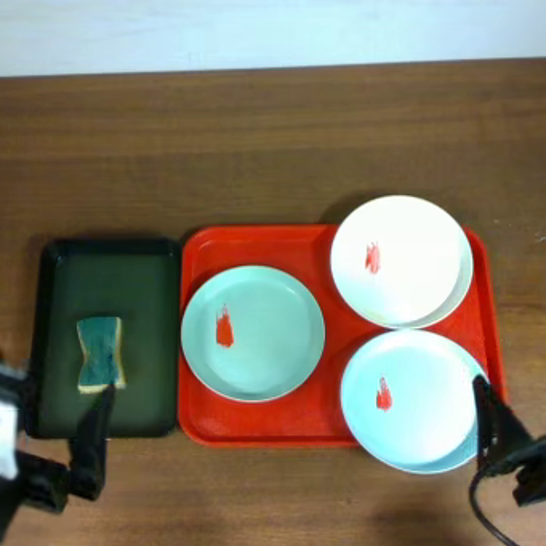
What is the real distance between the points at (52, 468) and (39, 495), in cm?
4.1
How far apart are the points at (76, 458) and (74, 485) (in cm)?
3.6
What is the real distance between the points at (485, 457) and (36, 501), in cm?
34.5
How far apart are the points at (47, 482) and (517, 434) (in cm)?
33.8
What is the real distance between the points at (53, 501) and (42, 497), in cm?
0.9
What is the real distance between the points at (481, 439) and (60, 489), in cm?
32.7
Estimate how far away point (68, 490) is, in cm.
54.1
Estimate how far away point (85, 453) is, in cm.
51.9
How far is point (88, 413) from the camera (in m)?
0.537
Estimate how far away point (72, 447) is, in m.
0.517
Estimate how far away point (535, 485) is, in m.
0.540
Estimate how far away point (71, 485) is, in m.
0.549
